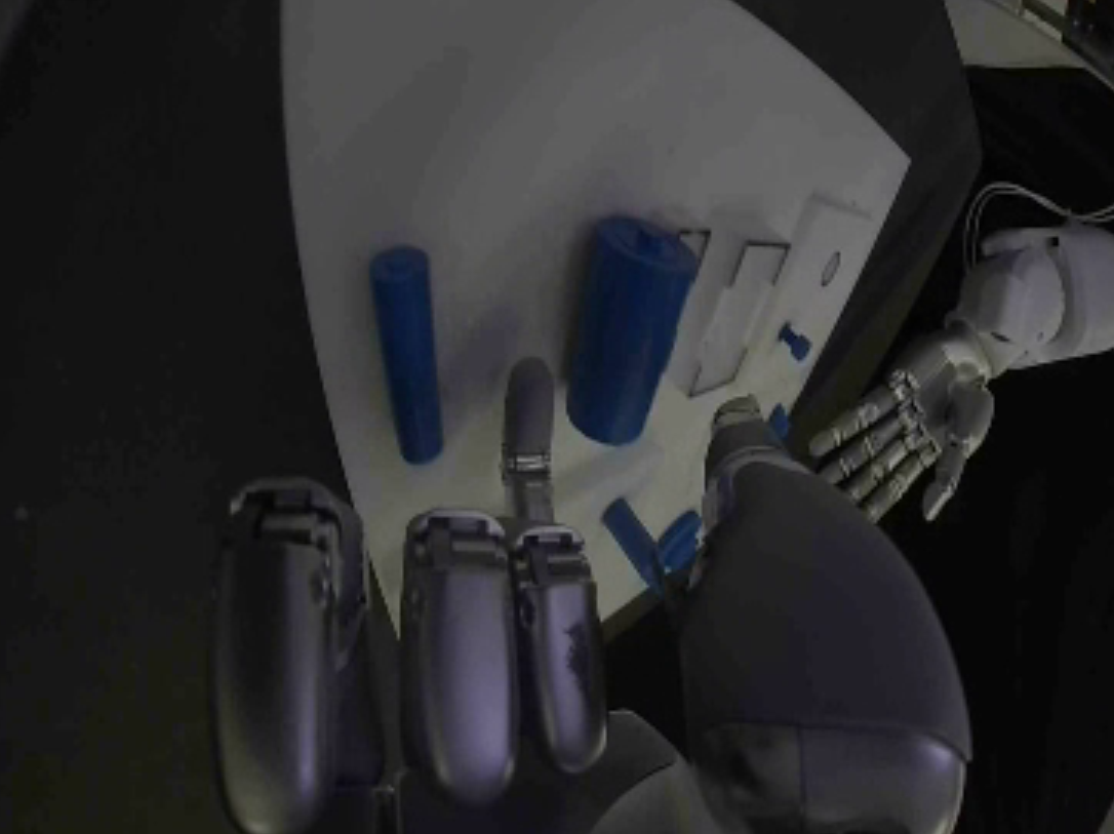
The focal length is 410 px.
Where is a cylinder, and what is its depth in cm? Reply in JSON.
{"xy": [626, 327], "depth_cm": 12.2}
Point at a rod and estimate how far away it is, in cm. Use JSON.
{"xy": [404, 349], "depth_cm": 9.7}
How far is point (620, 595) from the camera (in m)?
0.365
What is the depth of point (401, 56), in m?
0.065
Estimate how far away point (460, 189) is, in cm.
9.3
